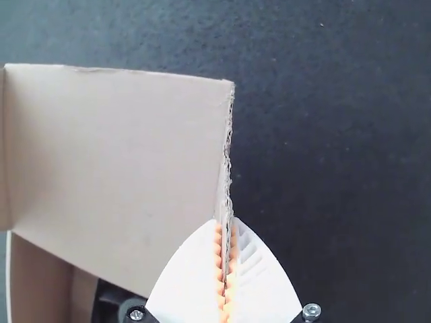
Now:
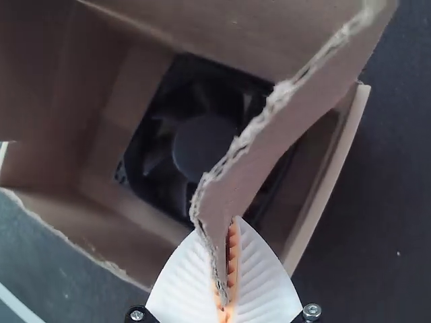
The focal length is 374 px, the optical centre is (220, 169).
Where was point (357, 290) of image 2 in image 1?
out of view
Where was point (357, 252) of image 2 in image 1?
out of view
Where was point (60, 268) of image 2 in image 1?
out of view
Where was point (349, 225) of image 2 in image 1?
out of view
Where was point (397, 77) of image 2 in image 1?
[295, 233]
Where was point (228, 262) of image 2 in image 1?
moved
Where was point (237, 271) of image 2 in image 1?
moved
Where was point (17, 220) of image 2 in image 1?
out of view
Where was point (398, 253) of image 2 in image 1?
out of view
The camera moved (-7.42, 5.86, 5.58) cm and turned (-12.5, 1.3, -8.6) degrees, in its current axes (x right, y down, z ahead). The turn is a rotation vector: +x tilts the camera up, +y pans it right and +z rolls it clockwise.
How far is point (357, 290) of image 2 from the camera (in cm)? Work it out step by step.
In image 1: out of view, so can't triangulate
Estimated depth ≈ 23.9 cm
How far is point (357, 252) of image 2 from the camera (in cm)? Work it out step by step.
In image 1: out of view, so can't triangulate
Estimated depth ≈ 23.7 cm
